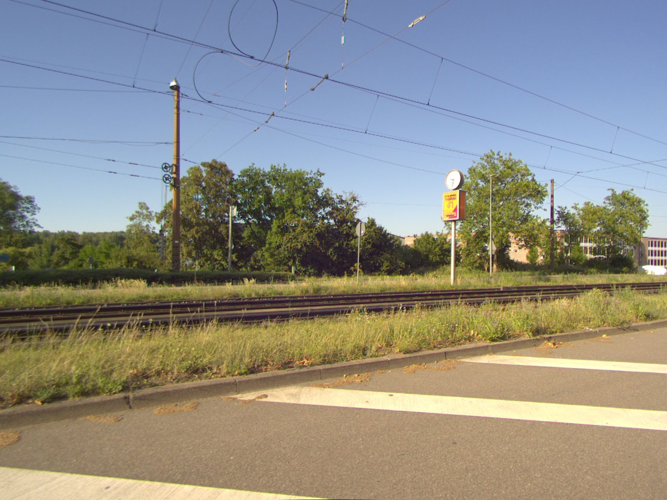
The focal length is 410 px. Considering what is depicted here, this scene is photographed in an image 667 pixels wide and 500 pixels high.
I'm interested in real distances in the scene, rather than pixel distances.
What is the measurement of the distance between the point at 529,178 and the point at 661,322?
138 feet

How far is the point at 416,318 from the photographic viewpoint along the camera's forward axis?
6950 millimetres

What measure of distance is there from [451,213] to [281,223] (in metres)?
24.6

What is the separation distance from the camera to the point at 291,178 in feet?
143

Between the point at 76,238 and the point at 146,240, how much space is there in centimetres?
2327

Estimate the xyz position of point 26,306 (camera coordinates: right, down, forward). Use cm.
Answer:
(-759, 133, 1010)

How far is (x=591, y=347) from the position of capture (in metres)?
6.62

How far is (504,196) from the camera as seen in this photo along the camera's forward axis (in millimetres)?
48387

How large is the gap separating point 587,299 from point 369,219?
33980 millimetres

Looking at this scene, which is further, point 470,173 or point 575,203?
point 575,203

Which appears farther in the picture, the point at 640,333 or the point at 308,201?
the point at 308,201

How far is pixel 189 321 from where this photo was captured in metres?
8.54

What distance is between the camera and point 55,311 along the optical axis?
984 cm

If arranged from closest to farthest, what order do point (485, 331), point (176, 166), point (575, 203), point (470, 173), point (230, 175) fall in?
point (485, 331) < point (176, 166) < point (230, 175) < point (470, 173) < point (575, 203)

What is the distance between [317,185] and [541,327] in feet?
130

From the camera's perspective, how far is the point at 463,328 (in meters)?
6.87

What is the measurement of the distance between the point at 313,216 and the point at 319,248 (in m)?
3.27

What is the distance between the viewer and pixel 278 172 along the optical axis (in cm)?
4323

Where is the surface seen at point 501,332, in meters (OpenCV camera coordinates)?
(2.79, 1.31, 6.82)

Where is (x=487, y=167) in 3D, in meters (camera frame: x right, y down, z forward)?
(17.20, -8.89, 46.05)

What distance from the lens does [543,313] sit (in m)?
8.16

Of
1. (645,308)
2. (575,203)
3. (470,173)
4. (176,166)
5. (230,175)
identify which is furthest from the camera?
(575,203)

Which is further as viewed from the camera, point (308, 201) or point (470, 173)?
point (470, 173)
